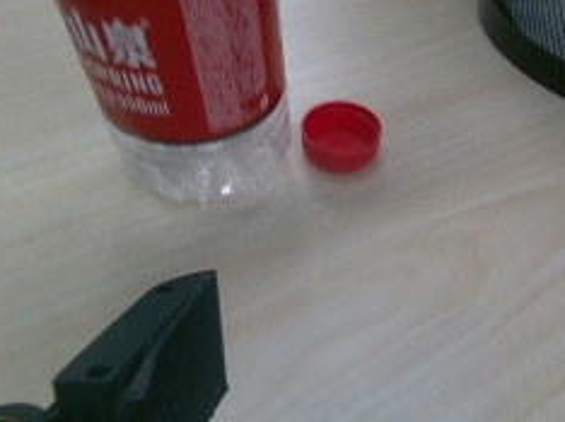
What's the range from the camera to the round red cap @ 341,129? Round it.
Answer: From the viewpoint of this photo, the round red cap @ 341,129 is 22 centimetres away.
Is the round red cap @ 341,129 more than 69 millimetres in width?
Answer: no
